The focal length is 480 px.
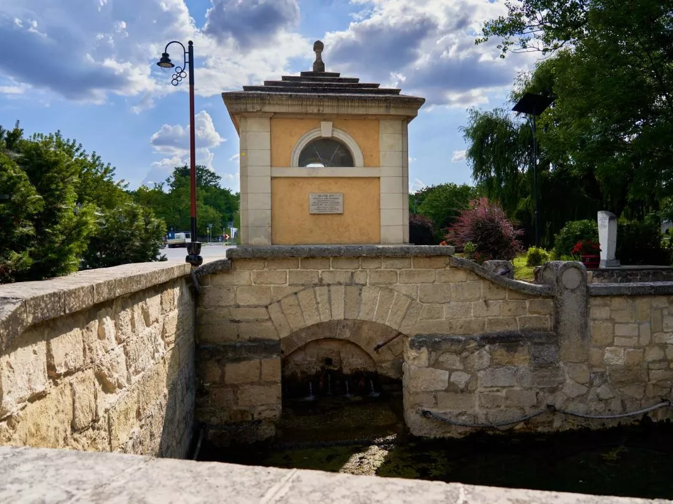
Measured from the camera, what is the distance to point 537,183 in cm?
1843

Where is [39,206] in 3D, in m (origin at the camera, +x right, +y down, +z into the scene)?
(-1.98, -0.30, 3.24)

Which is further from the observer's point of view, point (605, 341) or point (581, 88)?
point (581, 88)

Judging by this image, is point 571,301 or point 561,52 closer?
point 571,301

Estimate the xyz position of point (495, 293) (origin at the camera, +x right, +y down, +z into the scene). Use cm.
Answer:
(198, 51, 601)

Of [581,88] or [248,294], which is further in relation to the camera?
[581,88]

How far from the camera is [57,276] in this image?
331 cm

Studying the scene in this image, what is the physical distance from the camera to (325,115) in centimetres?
738

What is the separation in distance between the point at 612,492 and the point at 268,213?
5.49 meters

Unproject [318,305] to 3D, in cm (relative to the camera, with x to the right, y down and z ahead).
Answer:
(-22, 64, 574)

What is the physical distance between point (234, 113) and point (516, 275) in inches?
359

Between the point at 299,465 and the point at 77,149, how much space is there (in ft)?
61.2

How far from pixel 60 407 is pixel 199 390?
3.40 metres

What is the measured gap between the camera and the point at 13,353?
82.4 inches

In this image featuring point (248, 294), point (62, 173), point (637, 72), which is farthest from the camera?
point (637, 72)

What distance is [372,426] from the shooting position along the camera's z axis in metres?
6.45

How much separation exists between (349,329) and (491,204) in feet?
39.7

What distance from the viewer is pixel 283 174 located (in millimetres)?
7431

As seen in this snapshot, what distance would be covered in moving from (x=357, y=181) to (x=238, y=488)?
259 inches

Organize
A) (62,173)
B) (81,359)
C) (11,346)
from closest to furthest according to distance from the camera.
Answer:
(11,346) → (81,359) → (62,173)

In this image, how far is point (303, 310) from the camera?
5.75m

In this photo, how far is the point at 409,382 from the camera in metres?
6.02

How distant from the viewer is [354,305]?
578 cm
